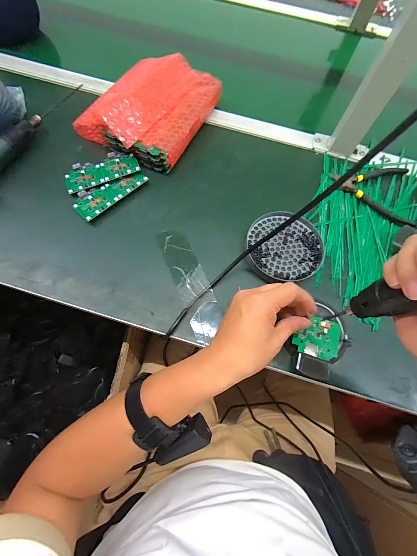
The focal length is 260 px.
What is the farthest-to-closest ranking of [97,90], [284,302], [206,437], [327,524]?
[97,90] > [327,524] > [206,437] > [284,302]

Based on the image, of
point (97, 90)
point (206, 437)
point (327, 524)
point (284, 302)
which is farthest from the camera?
point (97, 90)

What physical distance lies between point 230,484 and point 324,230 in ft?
1.270

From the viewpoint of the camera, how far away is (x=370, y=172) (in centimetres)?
45.5

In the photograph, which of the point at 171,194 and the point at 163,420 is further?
the point at 171,194

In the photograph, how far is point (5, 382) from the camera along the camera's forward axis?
2.165 feet

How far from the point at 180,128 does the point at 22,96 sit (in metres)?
0.326

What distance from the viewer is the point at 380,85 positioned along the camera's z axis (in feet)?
1.220

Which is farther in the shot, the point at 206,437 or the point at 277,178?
the point at 277,178

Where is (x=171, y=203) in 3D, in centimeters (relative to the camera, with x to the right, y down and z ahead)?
(-6.1, -12.2, 41.7)

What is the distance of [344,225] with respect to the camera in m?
0.417

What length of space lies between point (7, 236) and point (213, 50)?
0.740 m

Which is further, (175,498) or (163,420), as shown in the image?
(175,498)

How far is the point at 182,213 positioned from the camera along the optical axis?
41.2 centimetres

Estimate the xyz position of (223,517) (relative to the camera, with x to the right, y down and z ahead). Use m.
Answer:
(0.016, 0.256, 0.273)

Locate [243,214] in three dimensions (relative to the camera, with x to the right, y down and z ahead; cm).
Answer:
(5.6, -10.3, 41.5)

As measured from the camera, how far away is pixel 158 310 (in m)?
0.349

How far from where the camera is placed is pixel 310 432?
0.521 metres

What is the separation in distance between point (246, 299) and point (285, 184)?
0.927 ft

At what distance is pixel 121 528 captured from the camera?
0.328 m

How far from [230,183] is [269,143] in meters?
0.121

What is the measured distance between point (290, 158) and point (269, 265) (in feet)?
0.771

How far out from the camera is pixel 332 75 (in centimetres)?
73.9
